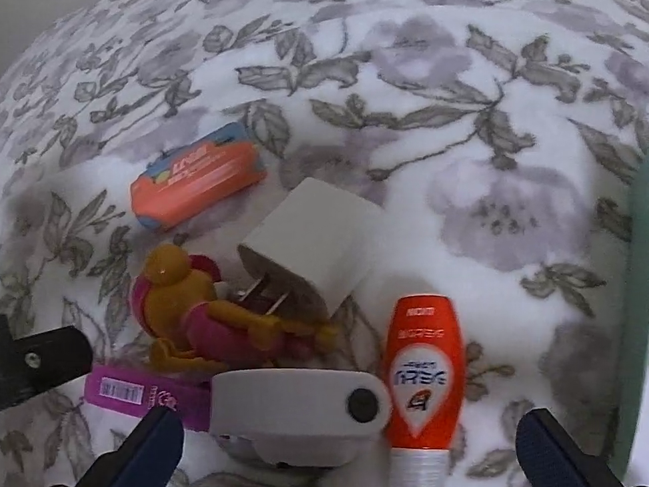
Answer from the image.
Prompt: Quick check: width of the white plug adapter near (x=319, y=247)? Use a full sentence.
Response: The real width of the white plug adapter near (x=319, y=247) is roughly 5.0cm.

Prompt: checking depth order, the pink flat case near (x=138, y=393) or the grey-and-white gadget near (x=299, y=409) nearer the camera? Use a full sentence.
Response: When the pink flat case near (x=138, y=393) and the grey-and-white gadget near (x=299, y=409) are compared by distance to the camera, the closer is the grey-and-white gadget.

Prompt: Work out how far the orange tube near (x=421, y=373) is from the brown toy dog near (x=205, y=313). Use a full sentence.
Response: The direct distance between the orange tube near (x=421, y=373) and the brown toy dog near (x=205, y=313) works out to 7.5cm.

Prompt: What is the distance between the camera and the teal-rimmed box lid near (x=641, y=287)? Use a full sentence.
Response: The teal-rimmed box lid near (x=641, y=287) has a depth from the camera of 12.2cm.

